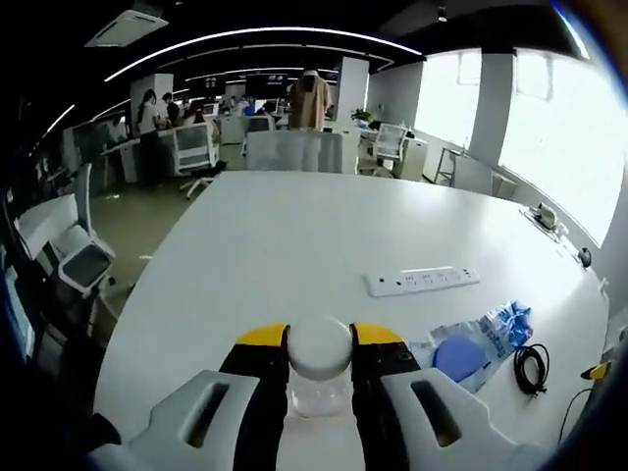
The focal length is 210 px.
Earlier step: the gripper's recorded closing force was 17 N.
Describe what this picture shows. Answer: A gripper holds a white, rounded object over a large white table in an office, with a power strip, a blue plastic package and a coiled black cable on the table and people in the background.
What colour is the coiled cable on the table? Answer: Black
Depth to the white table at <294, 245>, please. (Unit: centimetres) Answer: Depth: 42.3 cm.
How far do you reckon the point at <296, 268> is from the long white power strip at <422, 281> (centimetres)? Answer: Roughly 24.4 cm.
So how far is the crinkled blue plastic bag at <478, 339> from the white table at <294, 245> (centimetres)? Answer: About 40.0 cm.
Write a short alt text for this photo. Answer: Fisheye view of a gripper above a white table in an open-plan office.
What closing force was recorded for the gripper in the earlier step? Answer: The recorded closing force was 17 N.
